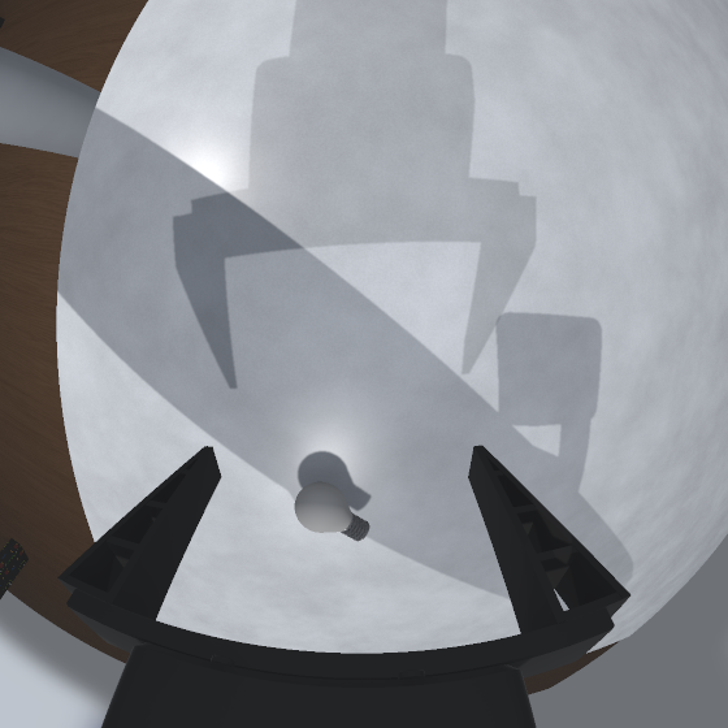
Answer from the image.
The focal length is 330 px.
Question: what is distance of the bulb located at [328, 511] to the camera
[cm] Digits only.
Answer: 13.6

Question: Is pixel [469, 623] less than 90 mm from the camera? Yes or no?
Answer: No.

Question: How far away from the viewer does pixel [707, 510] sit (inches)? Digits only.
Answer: 8.7

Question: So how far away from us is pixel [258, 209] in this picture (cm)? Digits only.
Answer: 11.5

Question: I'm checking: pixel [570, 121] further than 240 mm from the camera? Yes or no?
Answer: No.

